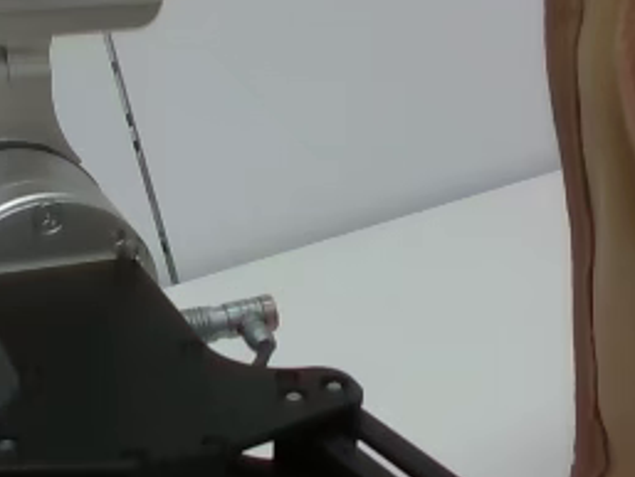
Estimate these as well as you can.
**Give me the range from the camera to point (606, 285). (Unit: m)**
0.311 m.

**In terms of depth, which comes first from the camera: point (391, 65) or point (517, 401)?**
Point (517, 401).

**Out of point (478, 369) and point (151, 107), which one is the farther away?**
Point (151, 107).

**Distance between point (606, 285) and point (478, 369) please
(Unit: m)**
0.309 m.

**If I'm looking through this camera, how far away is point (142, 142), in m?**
0.833 m.

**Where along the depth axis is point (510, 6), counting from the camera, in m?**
0.862 m.

